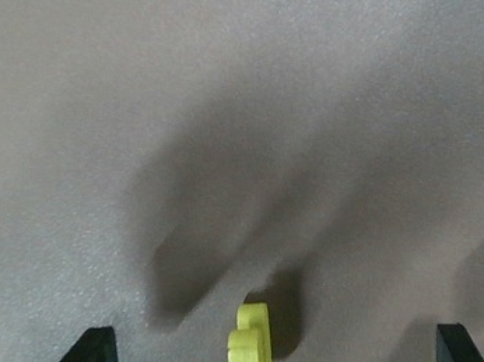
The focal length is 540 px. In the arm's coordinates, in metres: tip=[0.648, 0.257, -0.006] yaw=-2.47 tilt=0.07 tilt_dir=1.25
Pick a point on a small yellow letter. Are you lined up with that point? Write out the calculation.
Small yellow letter: at (251, 357)
Spot straight below the gripper: (277, 333)
Offset right in the image: about -0.005 m
Offset up in the image: about 0.005 m (as if seen from straight overhead; perspective puts the point's pixel below the landing spot)
Image right, in the arm's axes = (cos(yaw), sin(yaw)) = (cos(-2.47), sin(-2.47)) = (-0.783, -0.622)
Image up, in the arm's axes = (-sin(yaw), cos(yaw)) = (0.622, -0.783)
Move = offset right * image right + offset up * image up = -0.005 * (-0.783, -0.622) + 0.005 * (0.622, -0.783) = (0.007, -0.001) m
Goal = tip + move = (0.648, 0.257) + (0.007, -0.001) = (0.655, 0.256) m
Length of the move = sqrt(0.007^2 + (-0.001)^2) = 0.007 m
Lined up (within 0.02 m)? 0.007 < 0.02, so yes
